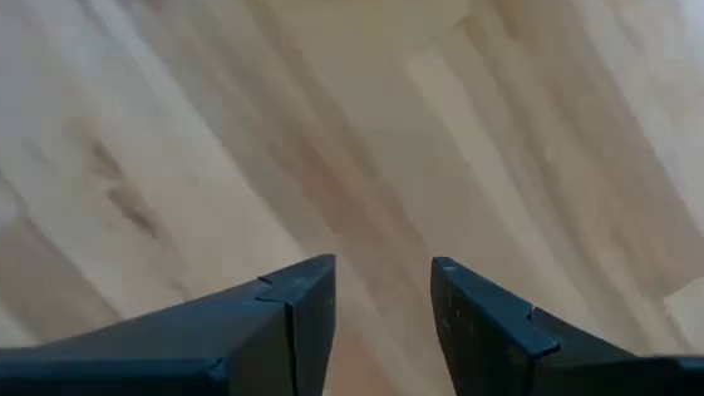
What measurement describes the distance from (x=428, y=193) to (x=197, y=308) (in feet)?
0.475

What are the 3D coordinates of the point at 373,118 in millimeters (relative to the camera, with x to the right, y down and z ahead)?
(10, -37, 187)

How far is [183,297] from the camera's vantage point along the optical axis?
0.643ft

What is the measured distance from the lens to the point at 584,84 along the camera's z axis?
0.188m

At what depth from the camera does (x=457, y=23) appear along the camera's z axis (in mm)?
182

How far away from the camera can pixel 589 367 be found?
0.046m

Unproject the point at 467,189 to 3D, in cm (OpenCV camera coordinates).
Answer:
(5.5, -0.4, 19.3)

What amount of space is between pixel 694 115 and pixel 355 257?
0.571ft

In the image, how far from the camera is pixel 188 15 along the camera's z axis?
179mm

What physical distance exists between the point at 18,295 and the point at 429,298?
7.88 inches

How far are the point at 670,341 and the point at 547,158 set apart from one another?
119 millimetres

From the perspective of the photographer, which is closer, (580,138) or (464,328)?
(464,328)

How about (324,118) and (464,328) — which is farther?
(324,118)

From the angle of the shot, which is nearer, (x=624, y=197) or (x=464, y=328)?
(x=464, y=328)

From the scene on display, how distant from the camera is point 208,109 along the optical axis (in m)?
0.184

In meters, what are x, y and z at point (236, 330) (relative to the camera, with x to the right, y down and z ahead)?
(-0.015, 0.017, 0.052)

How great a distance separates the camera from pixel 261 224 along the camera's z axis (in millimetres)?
193

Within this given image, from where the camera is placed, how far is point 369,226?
19.4cm

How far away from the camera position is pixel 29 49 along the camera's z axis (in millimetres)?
178

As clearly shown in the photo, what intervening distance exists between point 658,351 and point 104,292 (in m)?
0.281

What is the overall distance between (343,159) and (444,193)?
2.00 inches
